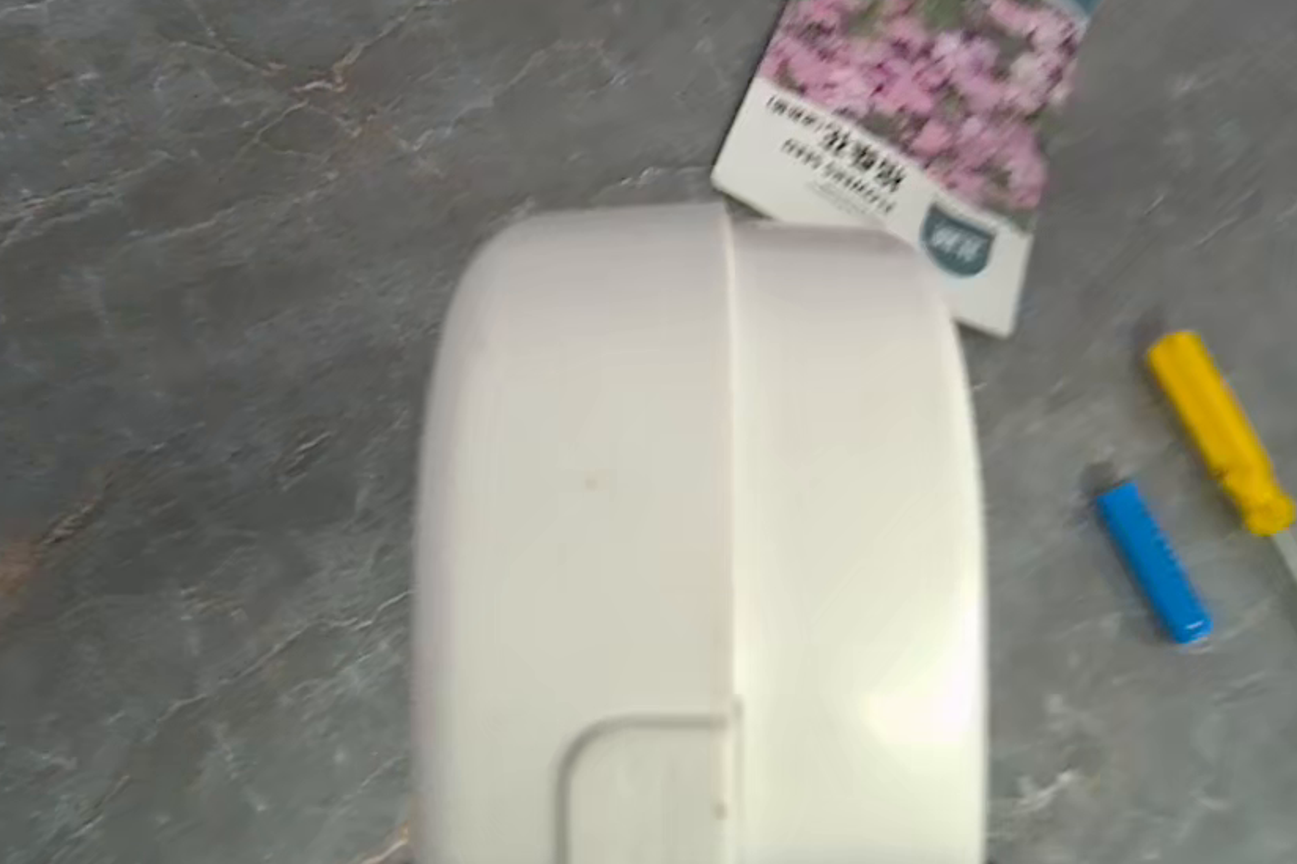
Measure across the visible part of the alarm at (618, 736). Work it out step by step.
Physical size ≈ 3.6 cm
Endpoints: (413, 736), (987, 736)
Size in the image = 987 - 413 = 574 px
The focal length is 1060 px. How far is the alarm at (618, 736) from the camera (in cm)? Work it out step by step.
Distance from the camera = focal length · physical size / size in the image = 1060 · 3.6 / 574 = 6.6 cm
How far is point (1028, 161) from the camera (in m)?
0.385
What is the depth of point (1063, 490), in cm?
34.4
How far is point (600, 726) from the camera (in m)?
0.061
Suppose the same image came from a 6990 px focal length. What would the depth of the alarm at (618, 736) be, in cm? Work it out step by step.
Distance from the camera = focal length · physical size / size in the image = 6990 · 3.6 / 574 = 43.8 cm
